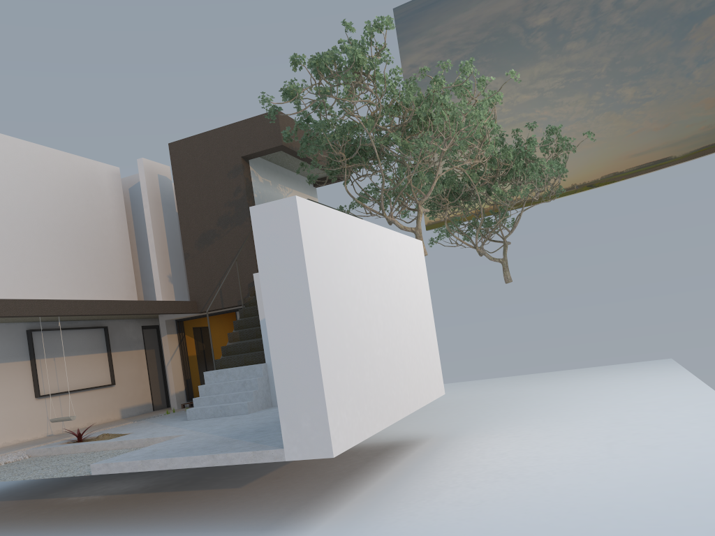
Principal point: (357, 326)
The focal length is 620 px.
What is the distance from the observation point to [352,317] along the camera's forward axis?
6.33 metres

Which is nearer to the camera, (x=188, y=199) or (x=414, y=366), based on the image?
(x=414, y=366)

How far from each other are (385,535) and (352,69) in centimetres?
717

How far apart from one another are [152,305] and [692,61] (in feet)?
54.6

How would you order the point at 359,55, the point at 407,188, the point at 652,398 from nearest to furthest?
the point at 359,55 < the point at 652,398 < the point at 407,188

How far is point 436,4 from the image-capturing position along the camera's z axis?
76.7 ft

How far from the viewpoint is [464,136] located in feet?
39.0

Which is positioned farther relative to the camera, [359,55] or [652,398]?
[652,398]

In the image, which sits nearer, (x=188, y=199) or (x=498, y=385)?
(x=188, y=199)

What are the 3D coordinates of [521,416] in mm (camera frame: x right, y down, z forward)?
(2728, 1495, 10225)

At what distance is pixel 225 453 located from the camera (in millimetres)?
5863

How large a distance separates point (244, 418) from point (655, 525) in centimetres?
593

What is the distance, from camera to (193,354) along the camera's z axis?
48.6 feet

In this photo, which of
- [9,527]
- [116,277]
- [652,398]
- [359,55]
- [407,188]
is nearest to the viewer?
[9,527]

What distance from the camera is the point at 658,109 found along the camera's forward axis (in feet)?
61.7

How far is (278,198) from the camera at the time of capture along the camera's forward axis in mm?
14111

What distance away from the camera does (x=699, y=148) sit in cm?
1802

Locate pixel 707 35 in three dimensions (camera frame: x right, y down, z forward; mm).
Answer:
(9959, -8280, 17532)

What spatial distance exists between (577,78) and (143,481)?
18662 mm

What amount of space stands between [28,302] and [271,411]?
405 cm

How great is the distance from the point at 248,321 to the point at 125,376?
409 cm

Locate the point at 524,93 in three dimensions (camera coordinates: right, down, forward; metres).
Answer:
(5.89, -8.21, 21.70)

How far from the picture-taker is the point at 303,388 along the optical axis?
5541 millimetres
